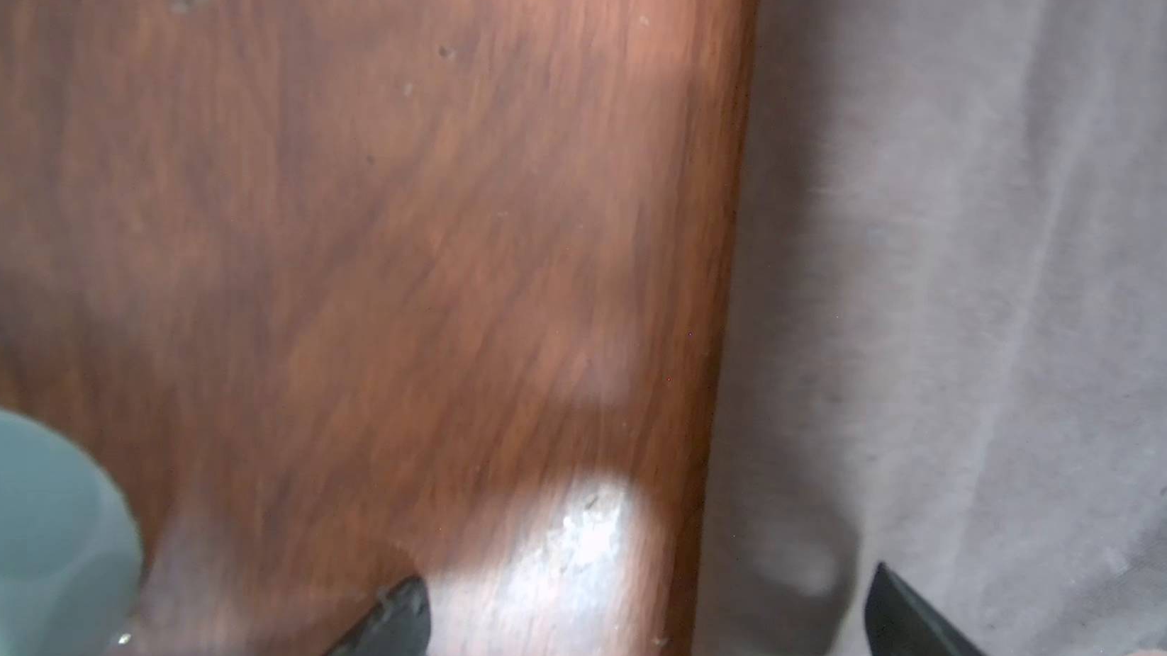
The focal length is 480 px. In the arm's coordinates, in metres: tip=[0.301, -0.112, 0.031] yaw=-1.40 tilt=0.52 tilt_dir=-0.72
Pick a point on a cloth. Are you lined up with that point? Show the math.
Cloth: at (1033, 370)
Spot straight below the gripper: (624, 535)
Gap right in the image ≈ 0.105 m
Gap up in the image ≈ 0.032 m
Image right, in the arm's axes = (cos(yaw), sin(yaw)) = (cos(-1.40), sin(-1.40)) = (0.170, -0.985)
Image up, in the arm's axes = (-sin(yaw), cos(yaw)) = (0.985, 0.170)
Move = gap right × image right + gap up × image up = 0.105 × (0.170, -0.985) + 0.032 × (0.985, 0.170) = (0.049, -0.098) m
New position = tip + move = (0.301, -0.112) + (0.049, -0.098) = (0.350, -0.210) m
Length of the move = √(0.049² + (-0.098)²) = 0.110 m
Lined up (within 0.02 m)? 0.110 ≥ 0.02, so no
